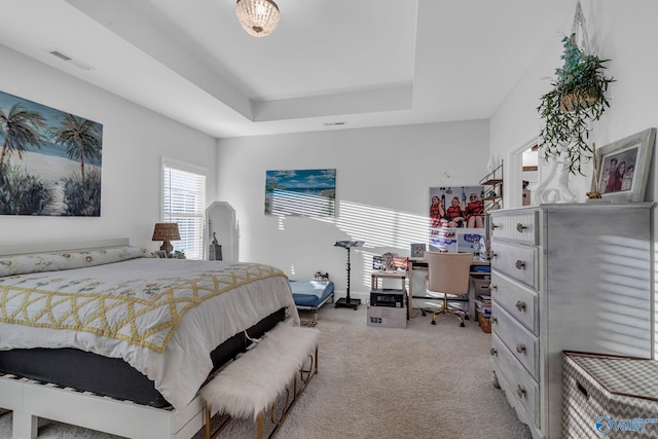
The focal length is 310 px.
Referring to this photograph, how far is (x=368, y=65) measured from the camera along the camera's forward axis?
3.48 metres

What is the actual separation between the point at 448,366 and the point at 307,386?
1.26 metres

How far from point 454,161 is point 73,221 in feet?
15.6

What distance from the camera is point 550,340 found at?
149 centimetres

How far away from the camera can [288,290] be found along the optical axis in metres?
2.90

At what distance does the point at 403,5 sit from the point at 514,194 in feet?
7.36

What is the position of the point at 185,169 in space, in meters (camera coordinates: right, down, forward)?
(-2.22, -0.78, 4.78)

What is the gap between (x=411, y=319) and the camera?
13.3 feet

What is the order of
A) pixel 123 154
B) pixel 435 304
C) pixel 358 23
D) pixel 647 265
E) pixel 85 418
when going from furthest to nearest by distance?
pixel 435 304
pixel 123 154
pixel 358 23
pixel 85 418
pixel 647 265

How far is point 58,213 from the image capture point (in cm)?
305

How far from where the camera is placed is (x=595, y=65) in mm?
1686

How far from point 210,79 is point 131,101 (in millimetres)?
1086

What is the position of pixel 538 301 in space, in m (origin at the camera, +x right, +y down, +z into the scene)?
(1.04, 0.41, 1.53)

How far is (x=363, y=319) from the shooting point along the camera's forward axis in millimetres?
4004

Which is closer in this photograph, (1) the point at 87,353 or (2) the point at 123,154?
(1) the point at 87,353

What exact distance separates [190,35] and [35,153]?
1.80 metres

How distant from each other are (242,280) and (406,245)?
299cm

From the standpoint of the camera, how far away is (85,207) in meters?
3.29

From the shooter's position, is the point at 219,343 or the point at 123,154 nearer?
the point at 219,343

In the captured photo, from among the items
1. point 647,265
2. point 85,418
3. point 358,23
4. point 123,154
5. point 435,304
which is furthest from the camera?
point 435,304

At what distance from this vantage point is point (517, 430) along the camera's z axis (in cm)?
186

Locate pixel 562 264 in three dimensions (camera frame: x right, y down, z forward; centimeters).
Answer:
(112, 22, 148)

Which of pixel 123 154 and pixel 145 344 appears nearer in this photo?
pixel 145 344
